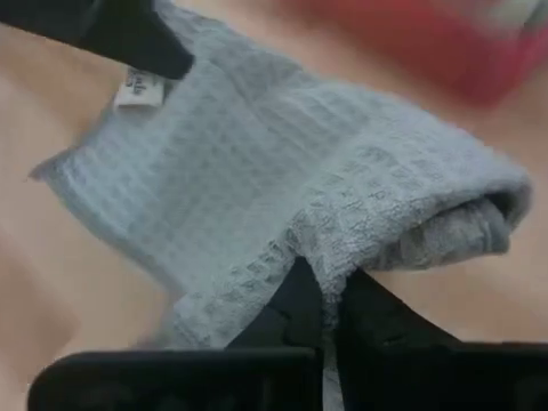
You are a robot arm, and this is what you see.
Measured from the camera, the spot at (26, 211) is 27 centimeters away.
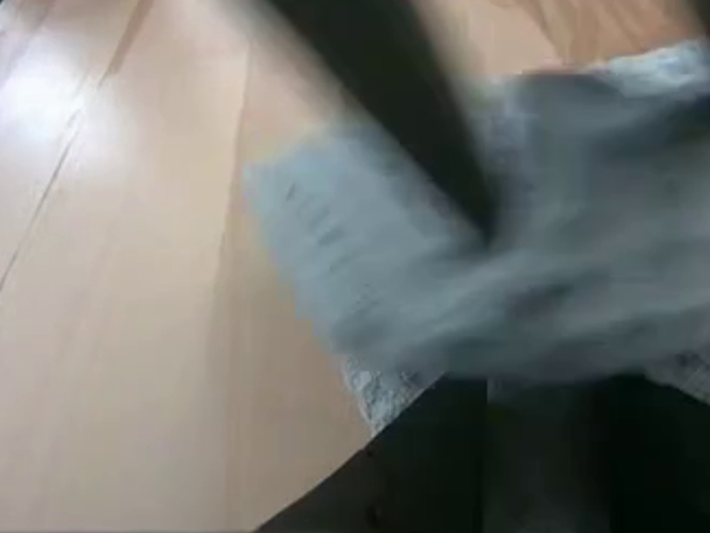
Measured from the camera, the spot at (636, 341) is 10 centimeters away.
